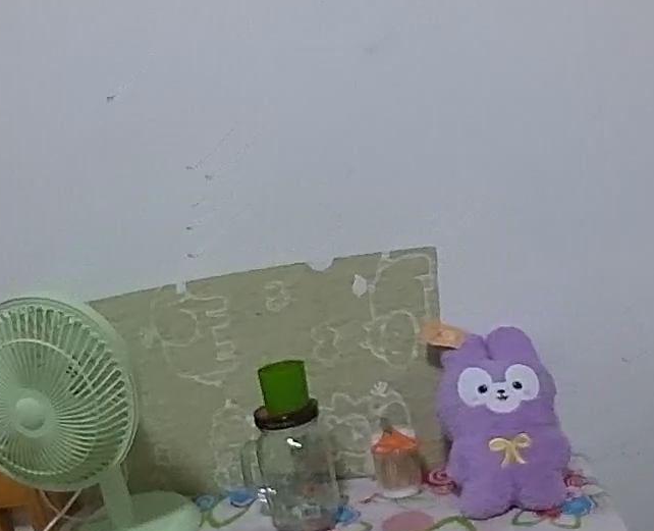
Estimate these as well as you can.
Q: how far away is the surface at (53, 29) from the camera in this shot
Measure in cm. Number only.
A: 76.7
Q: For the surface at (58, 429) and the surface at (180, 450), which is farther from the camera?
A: surface at (180, 450)
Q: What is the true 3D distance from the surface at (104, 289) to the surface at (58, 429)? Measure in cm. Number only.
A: 25.4
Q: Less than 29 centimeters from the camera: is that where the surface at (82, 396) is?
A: No
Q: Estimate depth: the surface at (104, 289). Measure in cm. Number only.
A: 79.4
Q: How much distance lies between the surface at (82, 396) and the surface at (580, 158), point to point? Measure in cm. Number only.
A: 61.1
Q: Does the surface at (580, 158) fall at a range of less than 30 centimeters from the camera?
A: No
